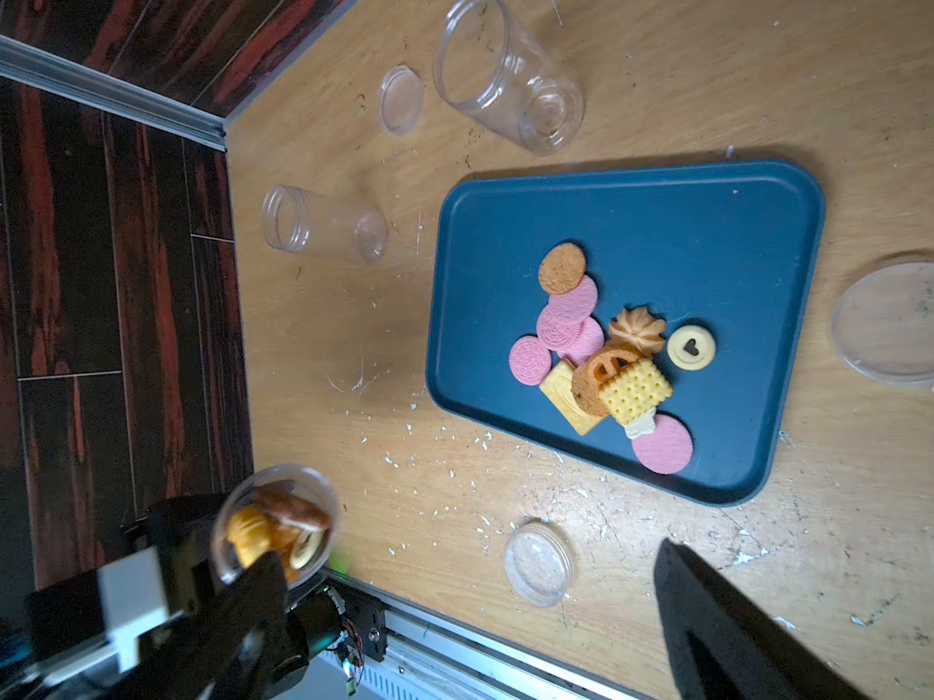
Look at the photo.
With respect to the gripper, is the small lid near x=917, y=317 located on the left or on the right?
right
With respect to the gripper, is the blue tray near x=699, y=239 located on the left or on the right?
right
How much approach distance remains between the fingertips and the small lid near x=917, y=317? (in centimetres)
approx. 14.4 cm
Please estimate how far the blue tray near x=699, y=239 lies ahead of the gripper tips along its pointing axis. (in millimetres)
approx. 222 mm
